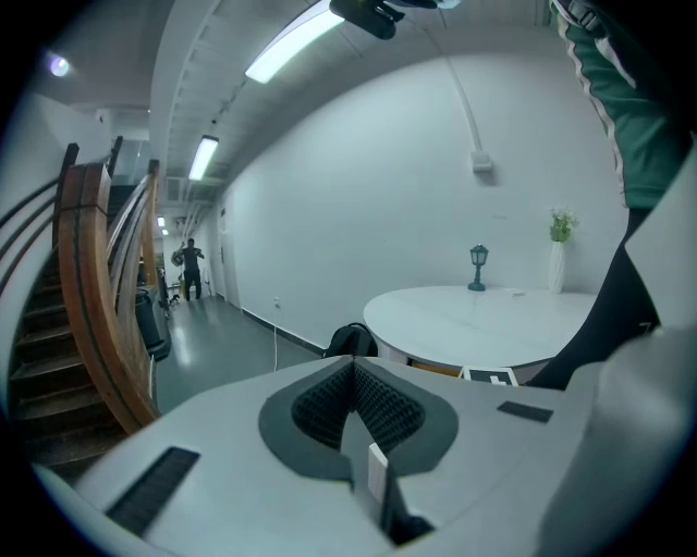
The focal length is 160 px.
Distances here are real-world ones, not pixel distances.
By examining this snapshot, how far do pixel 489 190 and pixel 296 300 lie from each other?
5.124 feet

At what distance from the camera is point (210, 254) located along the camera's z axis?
11.036 feet

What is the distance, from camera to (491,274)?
0.629m

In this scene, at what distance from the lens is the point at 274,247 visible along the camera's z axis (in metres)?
1.540

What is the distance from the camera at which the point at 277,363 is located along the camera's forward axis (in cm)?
123.6

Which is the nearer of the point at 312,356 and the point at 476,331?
the point at 476,331

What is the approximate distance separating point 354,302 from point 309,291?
43.8cm

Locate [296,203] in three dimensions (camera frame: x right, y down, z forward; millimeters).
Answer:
(-462, -605, 1279)

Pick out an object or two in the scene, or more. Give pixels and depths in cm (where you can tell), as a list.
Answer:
- small lamp (478, 267): 58.7 cm
- green sprig (561, 233)

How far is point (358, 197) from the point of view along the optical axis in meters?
0.958

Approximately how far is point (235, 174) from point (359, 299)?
2.726 meters

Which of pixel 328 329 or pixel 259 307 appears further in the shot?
pixel 259 307

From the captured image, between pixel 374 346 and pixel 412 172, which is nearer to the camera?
pixel 412 172

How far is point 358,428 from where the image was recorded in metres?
0.706

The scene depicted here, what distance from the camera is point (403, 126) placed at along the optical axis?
0.723 meters

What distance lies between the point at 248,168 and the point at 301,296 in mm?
1890

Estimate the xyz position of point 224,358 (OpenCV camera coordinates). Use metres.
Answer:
(-1.184, 0.772, 1.219)

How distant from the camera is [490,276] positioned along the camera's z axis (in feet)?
2.073
